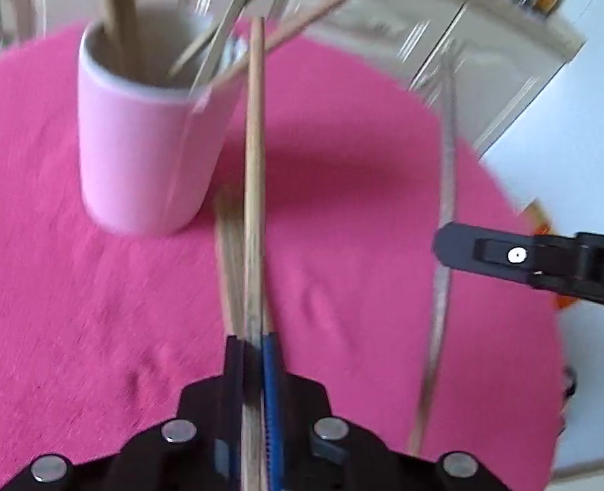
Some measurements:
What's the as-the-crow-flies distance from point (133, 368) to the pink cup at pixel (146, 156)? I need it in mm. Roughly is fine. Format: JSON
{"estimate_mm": 103}
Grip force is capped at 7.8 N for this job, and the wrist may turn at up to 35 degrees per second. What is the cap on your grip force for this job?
7.8 N.
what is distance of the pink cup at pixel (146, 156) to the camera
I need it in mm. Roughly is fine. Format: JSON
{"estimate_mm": 172}
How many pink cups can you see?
One.
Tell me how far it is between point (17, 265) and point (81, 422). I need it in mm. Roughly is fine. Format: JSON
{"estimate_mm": 92}
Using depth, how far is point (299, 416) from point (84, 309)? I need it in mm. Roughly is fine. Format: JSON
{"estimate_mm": 155}
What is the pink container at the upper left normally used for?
It is normally used for holding drinks, or small items such as utensils.
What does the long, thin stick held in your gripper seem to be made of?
Wood, by the look of it.
